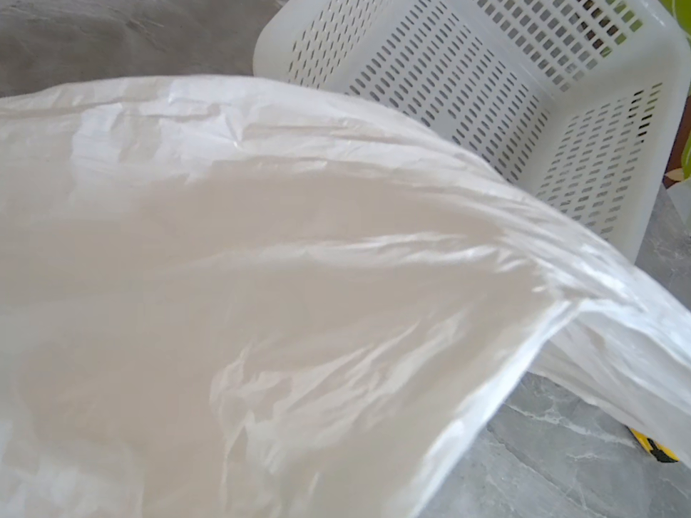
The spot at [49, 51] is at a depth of 0.314 metres.
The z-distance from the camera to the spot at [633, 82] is 0.467 metres.
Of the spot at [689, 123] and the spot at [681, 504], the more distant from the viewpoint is the spot at [689, 123].
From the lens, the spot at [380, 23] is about 0.438 metres away.
